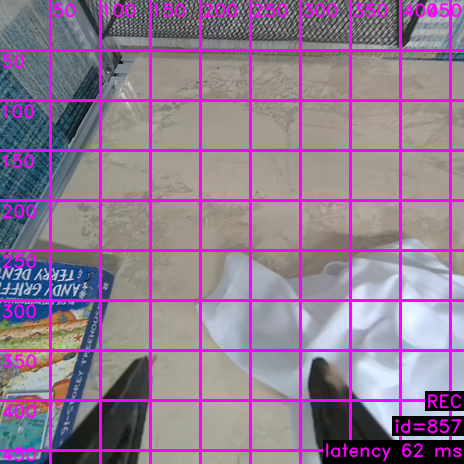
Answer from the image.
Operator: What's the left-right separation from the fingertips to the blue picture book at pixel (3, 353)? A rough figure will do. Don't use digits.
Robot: Left by eighteen centimetres
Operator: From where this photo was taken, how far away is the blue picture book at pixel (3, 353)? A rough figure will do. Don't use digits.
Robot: Twenty-one centimetres
